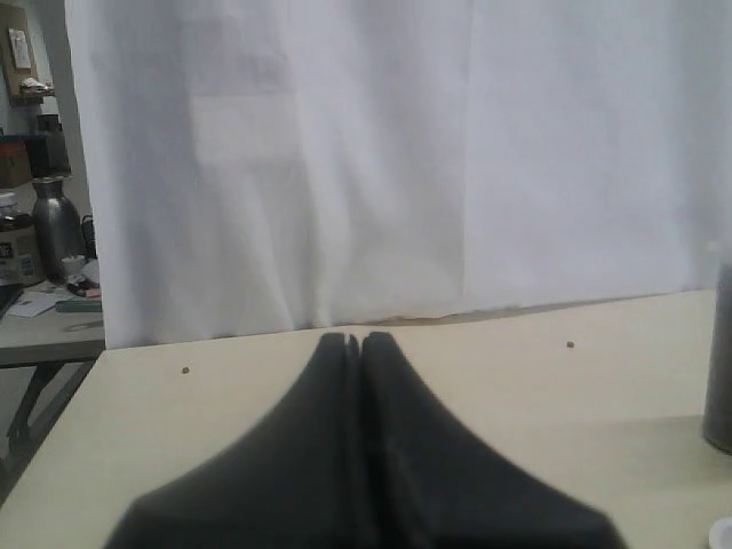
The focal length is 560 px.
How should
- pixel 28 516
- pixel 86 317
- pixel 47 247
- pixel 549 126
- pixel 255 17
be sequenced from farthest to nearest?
pixel 47 247
pixel 86 317
pixel 549 126
pixel 255 17
pixel 28 516

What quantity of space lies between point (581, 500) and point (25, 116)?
16.022 feet

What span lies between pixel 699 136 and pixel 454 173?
12.16 inches

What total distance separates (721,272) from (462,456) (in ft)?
1.468

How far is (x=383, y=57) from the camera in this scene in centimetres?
65.1

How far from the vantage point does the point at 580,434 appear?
0.496 metres

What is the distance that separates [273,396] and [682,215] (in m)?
0.561

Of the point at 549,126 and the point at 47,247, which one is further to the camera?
the point at 47,247

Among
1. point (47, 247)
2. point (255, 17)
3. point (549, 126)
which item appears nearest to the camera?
point (255, 17)

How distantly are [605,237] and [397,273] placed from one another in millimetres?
275

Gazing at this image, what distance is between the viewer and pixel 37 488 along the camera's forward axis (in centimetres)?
47.5

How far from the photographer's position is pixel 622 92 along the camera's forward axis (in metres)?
0.687

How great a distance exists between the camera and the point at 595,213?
72.5cm

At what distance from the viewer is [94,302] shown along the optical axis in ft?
2.924

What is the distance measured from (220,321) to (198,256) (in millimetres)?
90

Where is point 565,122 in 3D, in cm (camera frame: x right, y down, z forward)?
(24.6, -15.4, 69.2)

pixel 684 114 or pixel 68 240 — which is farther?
pixel 68 240

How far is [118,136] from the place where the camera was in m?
0.637

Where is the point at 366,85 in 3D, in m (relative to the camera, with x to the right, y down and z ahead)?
(0.003, -0.191, 0.657)

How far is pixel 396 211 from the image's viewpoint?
2.298 ft

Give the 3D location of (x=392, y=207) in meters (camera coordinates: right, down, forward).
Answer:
(0.036, -0.051, 0.699)

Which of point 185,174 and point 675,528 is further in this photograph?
point 185,174

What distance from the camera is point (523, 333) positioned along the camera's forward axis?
68.6cm
